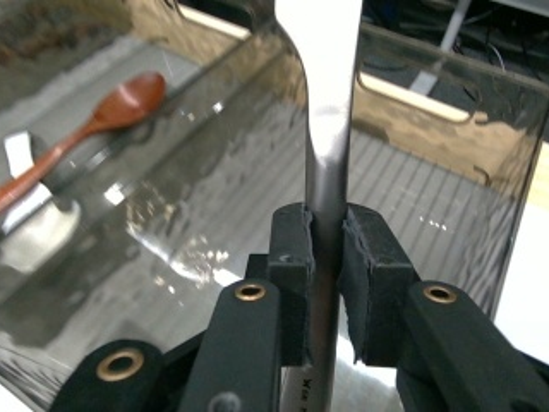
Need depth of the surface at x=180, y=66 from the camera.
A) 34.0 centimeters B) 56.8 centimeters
A
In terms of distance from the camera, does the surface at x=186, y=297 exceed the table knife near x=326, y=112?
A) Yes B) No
A
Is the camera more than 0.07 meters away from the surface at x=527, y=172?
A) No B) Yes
B
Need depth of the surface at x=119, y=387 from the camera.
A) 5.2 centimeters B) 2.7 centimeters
A
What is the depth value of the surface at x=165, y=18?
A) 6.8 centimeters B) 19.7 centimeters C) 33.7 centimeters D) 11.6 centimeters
C
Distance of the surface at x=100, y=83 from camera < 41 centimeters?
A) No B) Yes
B
